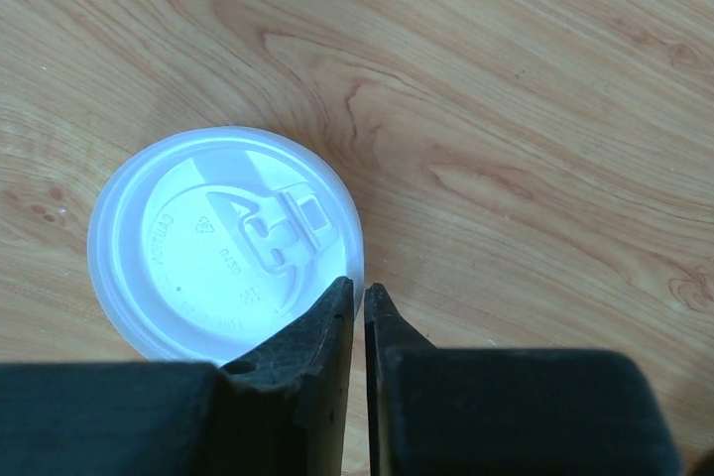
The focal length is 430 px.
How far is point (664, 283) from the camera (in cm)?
19.6
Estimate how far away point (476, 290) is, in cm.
19.4
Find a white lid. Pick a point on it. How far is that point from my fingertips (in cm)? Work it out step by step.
Where the fingertips would meet: pixel (358, 287), depth: about 14.9 cm
White lid: pixel (226, 232), depth: about 16.0 cm
Forward = object depth - fingertip depth = 16.0 - 14.9 = 1.1 cm
Right of the fingertips: about -5.0 cm
Down from the fingertips: about -1.9 cm
Straight-line distance = sqrt(forward^2 + right^2 + down^2) = sqrt(1.1^2 + (-5.0)^2 + (-1.9)^2) = 5.5 cm
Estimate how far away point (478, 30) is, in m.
0.17
